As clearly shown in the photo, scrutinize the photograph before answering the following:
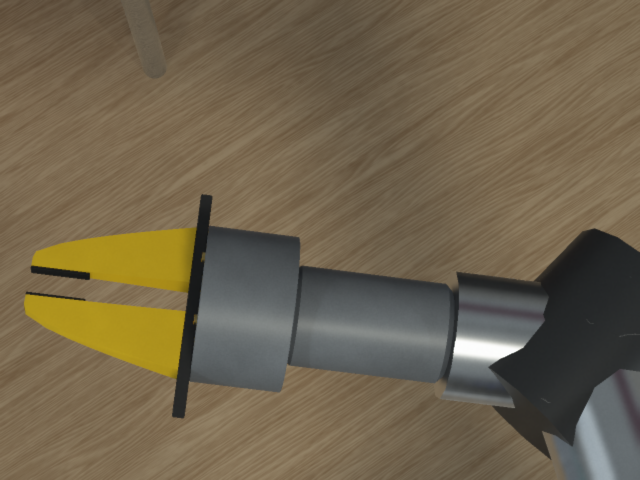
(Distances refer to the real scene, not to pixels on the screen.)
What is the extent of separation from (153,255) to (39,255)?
0.182 feet

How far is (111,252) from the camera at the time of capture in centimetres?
76.2

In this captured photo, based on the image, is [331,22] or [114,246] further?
[331,22]

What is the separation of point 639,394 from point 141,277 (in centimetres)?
24.5

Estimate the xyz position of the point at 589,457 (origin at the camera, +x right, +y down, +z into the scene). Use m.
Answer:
(0.125, 0.101, 0.720)

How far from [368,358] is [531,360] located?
7.8 cm

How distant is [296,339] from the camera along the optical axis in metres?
0.739

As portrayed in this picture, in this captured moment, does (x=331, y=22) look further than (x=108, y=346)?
Yes

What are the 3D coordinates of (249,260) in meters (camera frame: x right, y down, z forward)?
(-0.033, 0.010, 0.730)

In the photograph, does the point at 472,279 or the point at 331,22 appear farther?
the point at 331,22

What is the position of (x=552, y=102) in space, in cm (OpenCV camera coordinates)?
(26.9, -15.9, 179.0)

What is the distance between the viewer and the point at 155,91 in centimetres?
179.4

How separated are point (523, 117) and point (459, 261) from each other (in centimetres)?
18.7

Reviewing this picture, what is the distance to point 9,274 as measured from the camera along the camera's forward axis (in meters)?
1.741

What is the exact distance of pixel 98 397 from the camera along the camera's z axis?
5.603ft

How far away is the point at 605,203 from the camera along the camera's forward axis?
1.761m

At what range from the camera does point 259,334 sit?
2.373 feet

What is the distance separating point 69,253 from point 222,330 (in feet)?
0.305

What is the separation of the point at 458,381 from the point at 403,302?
0.046 metres

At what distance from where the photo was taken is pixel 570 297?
74.4cm

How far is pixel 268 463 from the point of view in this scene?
1690mm
